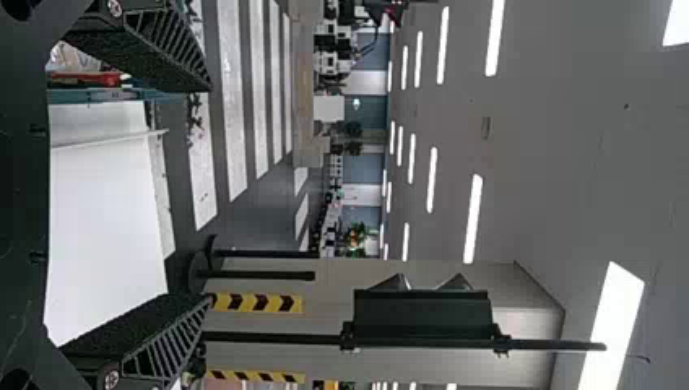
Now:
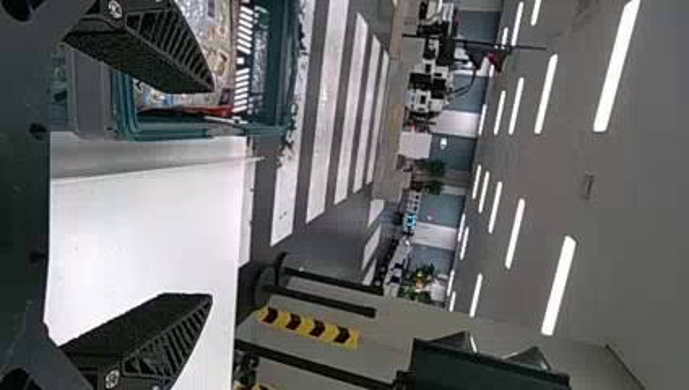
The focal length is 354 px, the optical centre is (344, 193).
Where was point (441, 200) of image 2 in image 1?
[362, 160]
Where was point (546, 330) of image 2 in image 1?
[467, 259]
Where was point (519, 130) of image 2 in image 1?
[423, 83]
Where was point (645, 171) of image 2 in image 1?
[529, 107]
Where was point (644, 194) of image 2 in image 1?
[530, 127]
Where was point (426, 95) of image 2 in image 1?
[333, 56]
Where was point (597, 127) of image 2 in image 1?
[488, 72]
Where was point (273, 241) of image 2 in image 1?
[198, 225]
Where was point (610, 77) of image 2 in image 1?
[494, 24]
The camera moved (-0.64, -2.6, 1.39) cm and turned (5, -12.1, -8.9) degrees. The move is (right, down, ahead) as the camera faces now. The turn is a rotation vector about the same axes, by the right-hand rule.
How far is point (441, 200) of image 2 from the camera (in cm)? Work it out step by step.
In image 1: (362, 160)
Lens distortion: small
With the camera's turn undone = (362, 160) rotated by (-5, 12.1, 8.9) degrees = (441, 200)
Shift in x = 441 − 441 = 0 px, too small to triangulate
Depth ≈ 1398.6 cm
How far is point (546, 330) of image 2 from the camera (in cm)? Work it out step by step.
In image 1: (467, 259)
Lens distortion: small
With the camera's turn undone = (467, 259) rotated by (-5, 12.1, 8.9) degrees = (547, 327)
Shift in y = 327 − 330 = -3 px, too small to triangulate
Depth ≈ 400.3 cm
